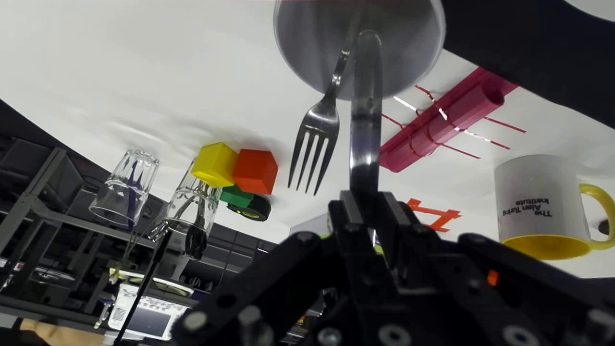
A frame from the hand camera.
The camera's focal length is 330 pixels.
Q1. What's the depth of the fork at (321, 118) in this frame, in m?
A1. 0.209 meters

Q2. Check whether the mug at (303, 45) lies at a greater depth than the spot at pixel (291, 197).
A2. nope

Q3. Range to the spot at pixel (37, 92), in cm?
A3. 48.9 centimeters

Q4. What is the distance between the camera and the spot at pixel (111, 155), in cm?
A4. 62.7 centimeters

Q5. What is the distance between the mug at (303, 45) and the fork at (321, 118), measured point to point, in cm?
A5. 4.5 centimeters

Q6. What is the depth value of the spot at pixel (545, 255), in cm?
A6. 38.4 centimeters

